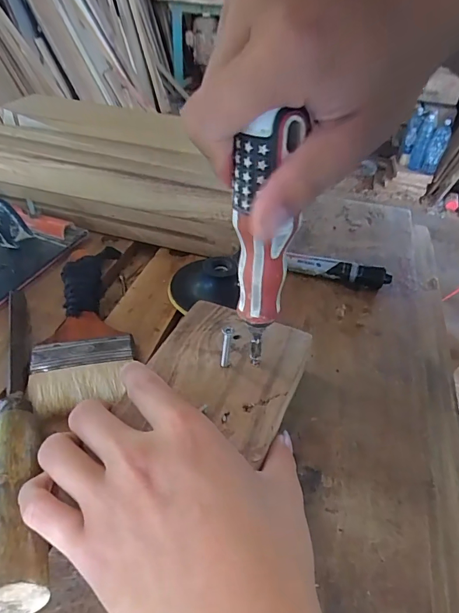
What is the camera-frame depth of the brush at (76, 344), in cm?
32.9
